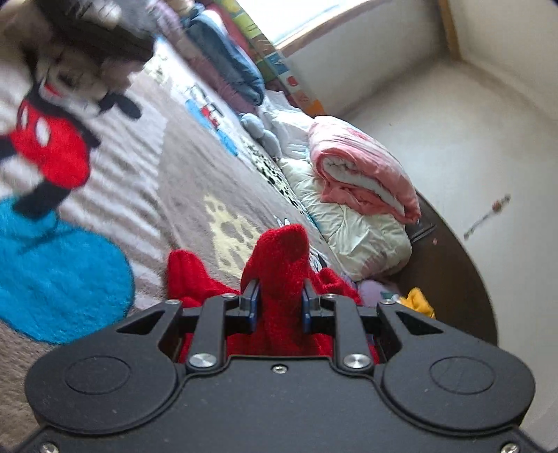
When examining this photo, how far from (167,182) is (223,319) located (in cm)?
21.7

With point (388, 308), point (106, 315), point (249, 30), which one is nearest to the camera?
point (388, 308)

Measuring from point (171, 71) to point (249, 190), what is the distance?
0.411 metres

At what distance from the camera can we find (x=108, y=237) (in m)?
0.147

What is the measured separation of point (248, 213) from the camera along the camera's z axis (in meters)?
0.435

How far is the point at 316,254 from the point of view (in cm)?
68.5

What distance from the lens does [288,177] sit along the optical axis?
107.3 centimetres

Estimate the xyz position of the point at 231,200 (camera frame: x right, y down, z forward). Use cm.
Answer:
(-7.6, -3.7, 39.8)

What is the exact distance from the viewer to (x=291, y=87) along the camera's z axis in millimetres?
1601

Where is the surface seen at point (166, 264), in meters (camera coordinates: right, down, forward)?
(-0.087, 0.031, 0.184)

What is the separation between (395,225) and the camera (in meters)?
1.042

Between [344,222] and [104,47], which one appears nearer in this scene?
[104,47]

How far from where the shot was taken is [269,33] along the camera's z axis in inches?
53.83

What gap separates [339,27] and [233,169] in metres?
1.584

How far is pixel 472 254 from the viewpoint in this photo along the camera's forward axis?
1.085 meters

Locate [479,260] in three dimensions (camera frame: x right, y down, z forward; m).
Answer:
(1.026, 0.186, 1.047)

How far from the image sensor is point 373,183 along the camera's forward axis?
1024 mm

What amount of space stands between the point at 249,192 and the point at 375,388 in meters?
0.465

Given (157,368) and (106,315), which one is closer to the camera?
(157,368)

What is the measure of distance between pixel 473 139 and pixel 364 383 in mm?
1859

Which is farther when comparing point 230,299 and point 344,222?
point 344,222

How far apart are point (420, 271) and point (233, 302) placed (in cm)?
122.5

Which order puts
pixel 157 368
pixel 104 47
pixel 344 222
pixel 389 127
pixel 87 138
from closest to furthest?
pixel 157 368
pixel 87 138
pixel 104 47
pixel 344 222
pixel 389 127
